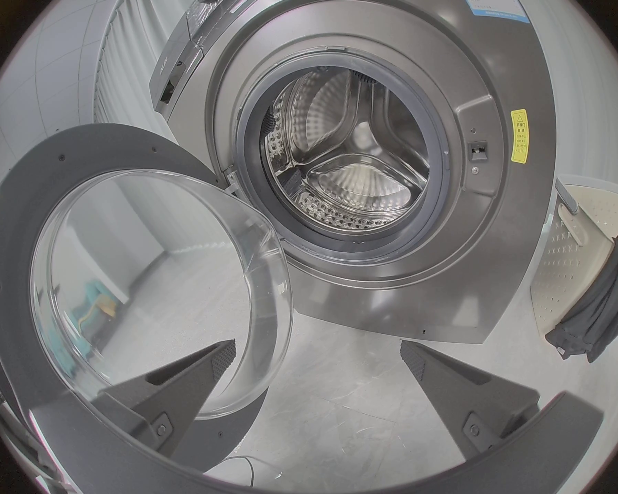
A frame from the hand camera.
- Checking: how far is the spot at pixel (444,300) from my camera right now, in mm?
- 259 mm
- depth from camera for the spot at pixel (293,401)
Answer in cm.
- 40 cm
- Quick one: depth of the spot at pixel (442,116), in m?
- 0.12 m
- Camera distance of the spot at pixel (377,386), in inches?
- 14 in
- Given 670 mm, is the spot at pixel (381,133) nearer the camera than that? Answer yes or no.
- Yes
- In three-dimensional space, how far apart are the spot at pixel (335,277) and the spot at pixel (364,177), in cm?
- 32 cm
